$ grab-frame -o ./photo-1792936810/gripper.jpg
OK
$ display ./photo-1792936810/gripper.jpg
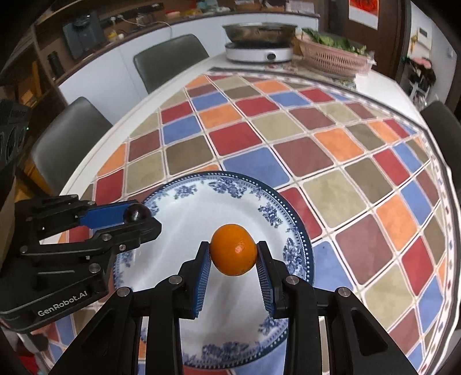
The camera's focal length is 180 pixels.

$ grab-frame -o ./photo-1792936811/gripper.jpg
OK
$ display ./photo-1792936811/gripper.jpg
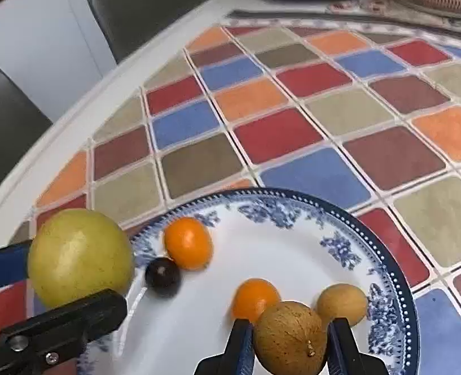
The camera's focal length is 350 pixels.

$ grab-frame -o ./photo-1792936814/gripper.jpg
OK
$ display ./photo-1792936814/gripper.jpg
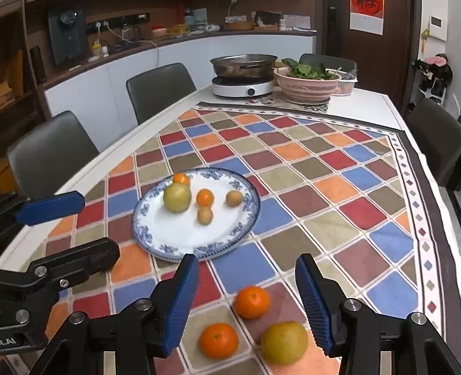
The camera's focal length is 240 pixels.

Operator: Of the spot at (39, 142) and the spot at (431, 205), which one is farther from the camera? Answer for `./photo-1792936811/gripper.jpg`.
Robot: spot at (39, 142)
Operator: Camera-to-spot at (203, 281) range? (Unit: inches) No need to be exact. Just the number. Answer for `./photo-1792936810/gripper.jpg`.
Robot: 3
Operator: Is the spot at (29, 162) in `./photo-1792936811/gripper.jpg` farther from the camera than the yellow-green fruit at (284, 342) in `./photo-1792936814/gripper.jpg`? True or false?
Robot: True.
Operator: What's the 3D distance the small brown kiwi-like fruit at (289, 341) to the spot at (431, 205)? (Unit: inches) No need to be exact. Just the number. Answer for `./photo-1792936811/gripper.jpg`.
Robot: 7
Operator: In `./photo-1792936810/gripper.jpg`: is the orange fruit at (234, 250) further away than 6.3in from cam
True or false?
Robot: False.
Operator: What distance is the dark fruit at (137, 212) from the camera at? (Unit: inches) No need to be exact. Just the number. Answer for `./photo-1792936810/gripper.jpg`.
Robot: 5
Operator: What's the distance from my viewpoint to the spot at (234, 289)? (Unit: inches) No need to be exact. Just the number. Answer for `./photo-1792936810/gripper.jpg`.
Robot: 6
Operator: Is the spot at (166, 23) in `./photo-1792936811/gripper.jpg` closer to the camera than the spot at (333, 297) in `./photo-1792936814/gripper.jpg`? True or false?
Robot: False.
